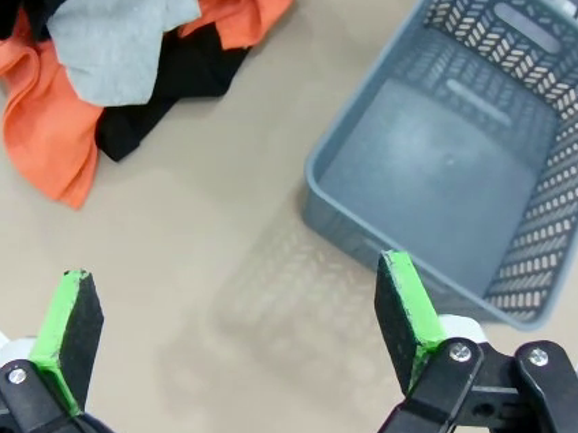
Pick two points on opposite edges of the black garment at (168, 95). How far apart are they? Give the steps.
Actual size ~ 15.9 cm
Edge pixels: (115, 160), (218, 37)
Size in the image = sqrt((218 - 115)**2 + (160 - 37)**2) = 160 px
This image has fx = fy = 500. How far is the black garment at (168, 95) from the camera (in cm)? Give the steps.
Distance from the camera = focal length * actual size / size in the image = 500 * 15.9 / 160 = 49.7 cm
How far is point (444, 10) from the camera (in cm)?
51.8
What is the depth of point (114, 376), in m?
0.405
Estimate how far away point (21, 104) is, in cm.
45.8
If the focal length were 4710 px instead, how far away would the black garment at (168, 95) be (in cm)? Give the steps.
Distance from the camera = focal length * actual size / size in the image = 4710 * 15.9 / 160 = 468.1 cm
